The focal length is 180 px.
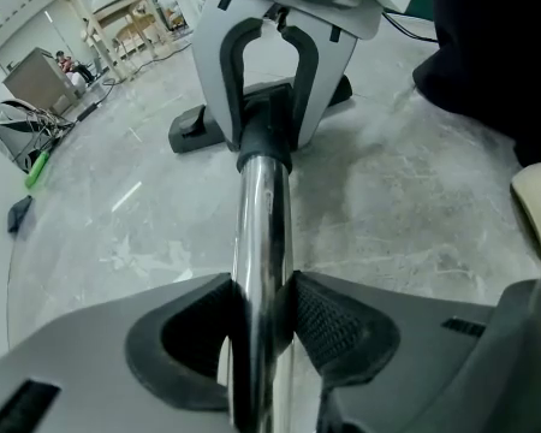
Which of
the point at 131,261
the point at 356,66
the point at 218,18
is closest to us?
the point at 218,18

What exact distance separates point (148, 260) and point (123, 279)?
0.134ft

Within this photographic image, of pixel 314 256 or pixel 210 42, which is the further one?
pixel 314 256

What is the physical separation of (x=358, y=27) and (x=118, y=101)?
0.848 metres

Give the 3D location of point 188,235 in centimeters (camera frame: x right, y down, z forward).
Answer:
(-8.2, 2.0, 17.3)

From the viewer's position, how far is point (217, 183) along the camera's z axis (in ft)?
0.633

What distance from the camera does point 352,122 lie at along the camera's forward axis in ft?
0.616

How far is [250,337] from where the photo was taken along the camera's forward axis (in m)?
0.086

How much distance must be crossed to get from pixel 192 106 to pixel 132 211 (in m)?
0.229

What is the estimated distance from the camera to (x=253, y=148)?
11.5cm

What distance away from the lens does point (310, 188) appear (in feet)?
0.547

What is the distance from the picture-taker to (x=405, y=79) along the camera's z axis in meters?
0.205

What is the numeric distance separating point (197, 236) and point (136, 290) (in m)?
0.088

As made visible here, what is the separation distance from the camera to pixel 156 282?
0.158 meters

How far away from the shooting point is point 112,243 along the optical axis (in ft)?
0.614

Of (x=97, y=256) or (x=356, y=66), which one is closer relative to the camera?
(x=97, y=256)

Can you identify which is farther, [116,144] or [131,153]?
[116,144]

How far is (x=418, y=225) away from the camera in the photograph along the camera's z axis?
0.134m

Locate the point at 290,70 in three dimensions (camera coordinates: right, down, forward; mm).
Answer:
(41, -265, 268)

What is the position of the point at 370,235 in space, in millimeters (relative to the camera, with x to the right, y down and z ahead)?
(81, 17, 141)

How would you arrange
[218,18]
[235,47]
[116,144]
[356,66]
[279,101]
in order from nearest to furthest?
[218,18], [235,47], [279,101], [356,66], [116,144]

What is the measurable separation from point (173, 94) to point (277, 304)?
49.3cm

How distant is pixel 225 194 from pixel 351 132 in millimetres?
156
